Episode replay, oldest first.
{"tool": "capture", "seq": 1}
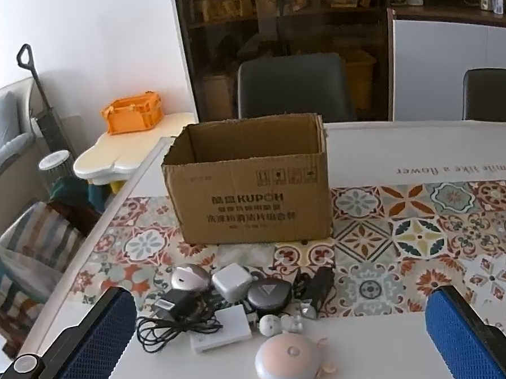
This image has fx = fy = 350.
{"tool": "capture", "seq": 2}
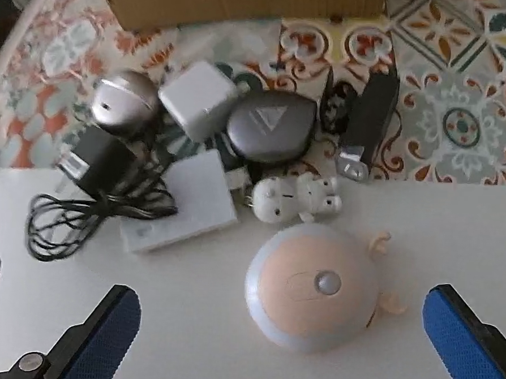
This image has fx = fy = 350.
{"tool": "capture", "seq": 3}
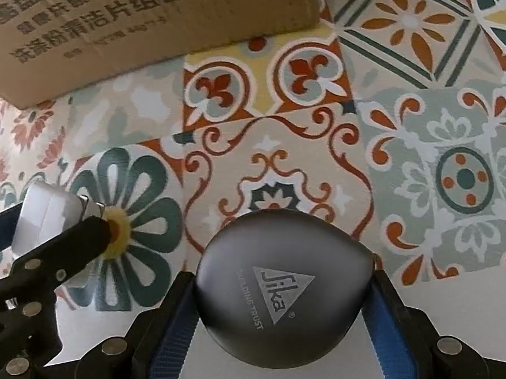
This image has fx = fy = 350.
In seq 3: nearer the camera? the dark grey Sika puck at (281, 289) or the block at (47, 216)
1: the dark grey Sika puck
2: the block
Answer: 1
